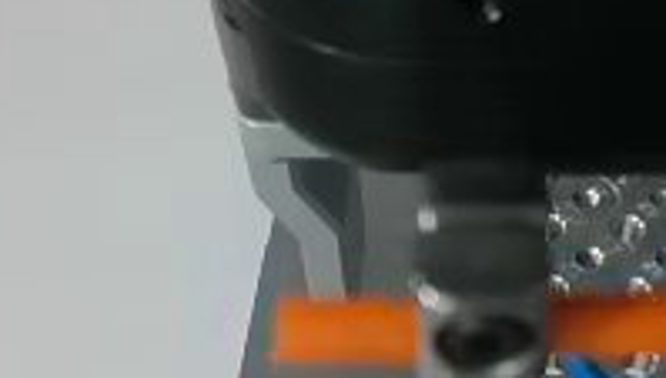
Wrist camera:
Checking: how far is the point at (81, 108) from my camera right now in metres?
0.316 meters

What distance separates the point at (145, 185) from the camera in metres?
0.290 meters

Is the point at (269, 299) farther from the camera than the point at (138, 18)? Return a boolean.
false

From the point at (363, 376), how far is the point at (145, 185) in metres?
0.093 meters

